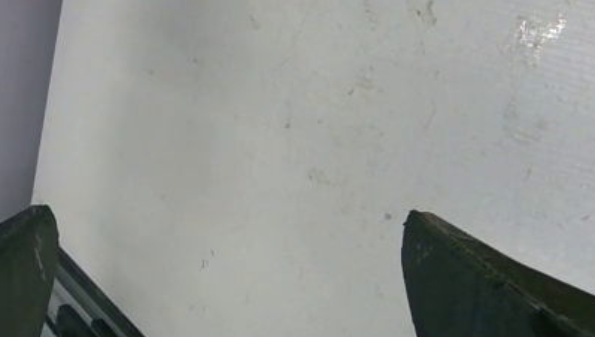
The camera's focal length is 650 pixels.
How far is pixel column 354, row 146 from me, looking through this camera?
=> Approx. 43.8cm
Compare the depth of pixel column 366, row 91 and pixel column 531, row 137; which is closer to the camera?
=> Pixel column 531, row 137
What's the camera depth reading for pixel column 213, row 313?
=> Approx. 54.4cm
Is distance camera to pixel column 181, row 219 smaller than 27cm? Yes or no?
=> No
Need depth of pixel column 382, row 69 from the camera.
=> Approx. 42.0cm
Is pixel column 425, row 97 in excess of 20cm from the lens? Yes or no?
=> Yes
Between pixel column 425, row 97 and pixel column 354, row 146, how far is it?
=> Approx. 6.3cm
